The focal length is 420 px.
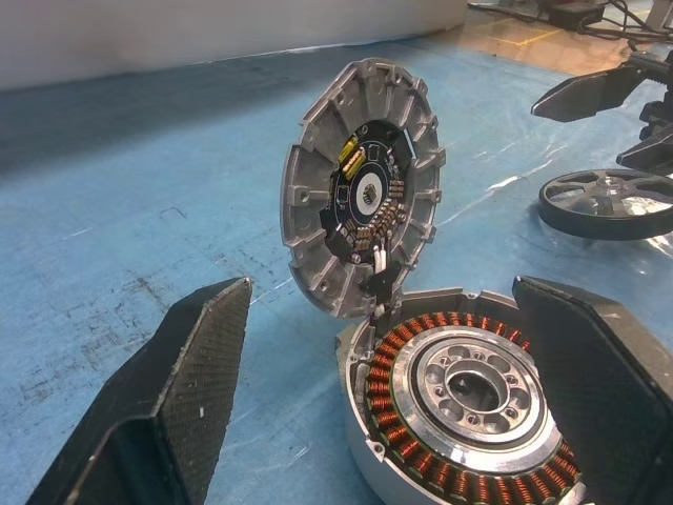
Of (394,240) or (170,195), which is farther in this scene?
(170,195)

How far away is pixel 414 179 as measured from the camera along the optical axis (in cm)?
16.8

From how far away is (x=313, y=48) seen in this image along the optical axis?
2.193 feet

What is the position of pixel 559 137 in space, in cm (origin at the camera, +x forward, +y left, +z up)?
(41.9, -22.6, 12.0)

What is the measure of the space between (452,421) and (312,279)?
0.065m

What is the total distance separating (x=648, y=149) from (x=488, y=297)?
169 mm

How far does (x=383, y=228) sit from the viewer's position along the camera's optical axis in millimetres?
164

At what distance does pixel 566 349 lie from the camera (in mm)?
80

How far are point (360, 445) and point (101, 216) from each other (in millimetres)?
235

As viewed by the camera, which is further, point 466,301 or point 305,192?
point 466,301

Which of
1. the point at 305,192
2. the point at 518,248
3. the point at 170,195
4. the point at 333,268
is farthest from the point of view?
the point at 170,195

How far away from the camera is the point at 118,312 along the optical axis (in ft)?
0.682

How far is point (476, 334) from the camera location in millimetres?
163

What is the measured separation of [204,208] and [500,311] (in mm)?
204

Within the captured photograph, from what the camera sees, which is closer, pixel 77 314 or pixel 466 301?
pixel 466 301

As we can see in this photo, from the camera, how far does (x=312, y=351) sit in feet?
0.632

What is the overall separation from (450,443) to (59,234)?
0.849 ft

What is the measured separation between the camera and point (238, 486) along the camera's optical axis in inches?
5.77

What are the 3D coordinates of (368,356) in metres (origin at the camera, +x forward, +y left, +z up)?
(0.162, -0.012, -0.040)

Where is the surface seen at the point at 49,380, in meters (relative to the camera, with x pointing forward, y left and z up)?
(0.177, 0.124, -0.054)

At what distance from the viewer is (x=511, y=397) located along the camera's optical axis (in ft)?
0.469

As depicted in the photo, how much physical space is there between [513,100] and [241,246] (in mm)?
413

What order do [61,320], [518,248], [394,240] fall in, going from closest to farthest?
[394,240] → [61,320] → [518,248]
